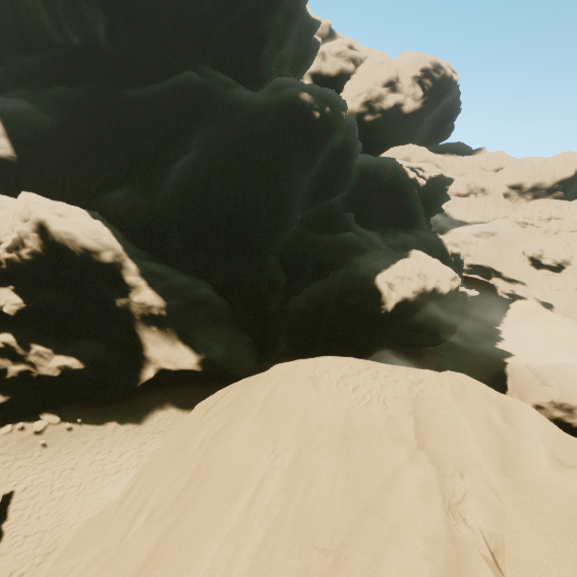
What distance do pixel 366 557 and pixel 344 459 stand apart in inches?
109

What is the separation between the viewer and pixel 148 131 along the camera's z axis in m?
35.5

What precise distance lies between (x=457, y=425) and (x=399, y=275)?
2291cm

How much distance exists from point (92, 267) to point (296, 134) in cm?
2123

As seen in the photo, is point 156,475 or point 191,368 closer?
point 156,475

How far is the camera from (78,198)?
106 feet

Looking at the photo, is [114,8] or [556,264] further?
[556,264]

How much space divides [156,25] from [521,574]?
4874 cm

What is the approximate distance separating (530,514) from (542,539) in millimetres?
471

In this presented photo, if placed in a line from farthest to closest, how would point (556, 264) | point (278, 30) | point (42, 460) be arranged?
point (556, 264), point (278, 30), point (42, 460)

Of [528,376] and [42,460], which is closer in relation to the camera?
[42,460]

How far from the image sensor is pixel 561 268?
5234 cm

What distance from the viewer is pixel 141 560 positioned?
549cm

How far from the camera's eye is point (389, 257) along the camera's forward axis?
32908mm

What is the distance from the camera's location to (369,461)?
20.4 ft

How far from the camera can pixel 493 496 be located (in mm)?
4709

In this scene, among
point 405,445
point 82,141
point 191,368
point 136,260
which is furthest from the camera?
point 82,141

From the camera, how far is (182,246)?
31.8 m

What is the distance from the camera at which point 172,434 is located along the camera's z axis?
31.3 ft

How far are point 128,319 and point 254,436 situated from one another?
19.6 m

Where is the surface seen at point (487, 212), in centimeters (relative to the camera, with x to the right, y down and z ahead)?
(4215, -1601, 6757)

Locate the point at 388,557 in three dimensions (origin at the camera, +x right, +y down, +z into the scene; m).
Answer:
(1.11, 2.97, 3.47)

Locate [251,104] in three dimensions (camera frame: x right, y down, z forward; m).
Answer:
(-3.62, -18.46, 33.52)
